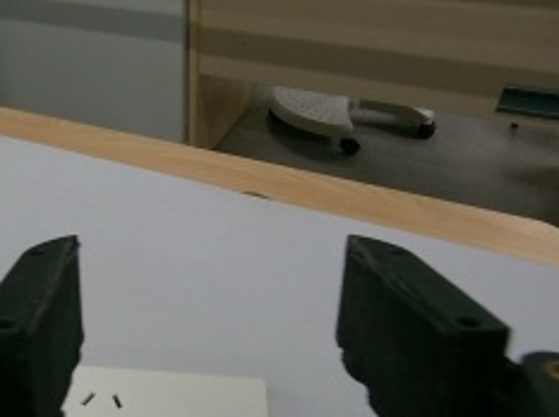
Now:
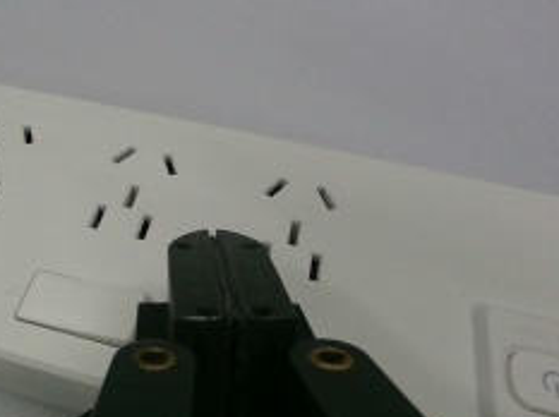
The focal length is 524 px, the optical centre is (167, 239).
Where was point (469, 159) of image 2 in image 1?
[225, 352]
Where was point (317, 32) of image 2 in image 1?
[135, 274]
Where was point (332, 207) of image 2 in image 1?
[120, 406]
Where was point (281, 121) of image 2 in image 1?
[108, 343]
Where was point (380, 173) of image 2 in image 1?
[149, 380]
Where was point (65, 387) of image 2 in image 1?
out of view
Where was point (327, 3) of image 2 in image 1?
[143, 251]
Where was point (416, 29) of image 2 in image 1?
[199, 263]
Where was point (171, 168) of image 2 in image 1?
hidden
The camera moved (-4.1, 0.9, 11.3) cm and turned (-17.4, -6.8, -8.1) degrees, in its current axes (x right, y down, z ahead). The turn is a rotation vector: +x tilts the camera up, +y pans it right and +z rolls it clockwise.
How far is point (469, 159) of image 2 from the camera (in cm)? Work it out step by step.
Match in image 1: (225, 352)
Lens distortion: small
With the camera's turn undone = (225, 352) rotated by (17.4, 6.8, 8.1) degrees = (282, 203)
Parallax in x = 282 − 469 = -187 px
Pixels from centre = 282 − 167 = 115 px
Depth = (focal length × move right − pixels from centre × move ahead) / parallax = (524 × (-4.1) − 115 × 11.3) / (-187) = (-2148.4 − 1299.5) / (-187) = -3447.9 / (-187) = 18.4 cm
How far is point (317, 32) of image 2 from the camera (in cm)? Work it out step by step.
Match in image 1: (135, 274)
Lens distortion: small
With the camera's turn undone = (135, 274) rotated by (17.4, 6.8, 8.1) degrees = (204, 112)
Parallax in x = 204 − 317 = -113 px
Pixels from centre = 204 − 167 = 37 px
Depth = (focal length × move right − pixels from centre × move ahead) / parallax = (524 × (-4.1) − 37 × 11.3) / (-113) = (-2148.4 − 418.1) / (-113) = -2566.5 / (-113) = 22.7 cm
